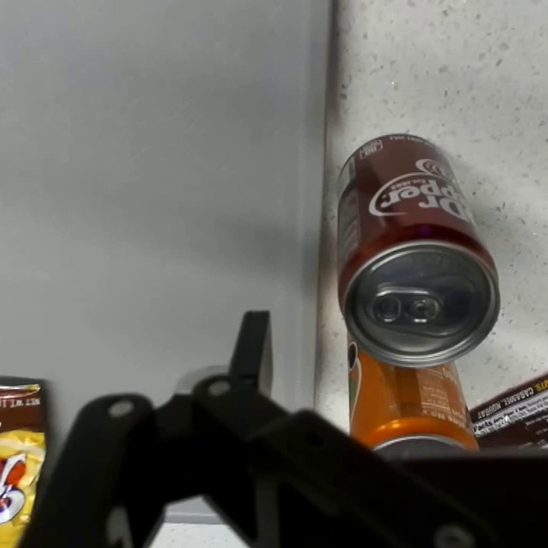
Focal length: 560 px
**Question:** Turn the image a quarter turn counterclockwise. Which of the slim orange metal can at x=407, y=404 or the dark red can at x=418, y=272 would then be further left?
**Answer:** The dark red can

**Question:** Say the dark red can at x=418, y=272 is blown rightward. Does it drift toward the middle or the edge of the image?
**Answer:** The edge

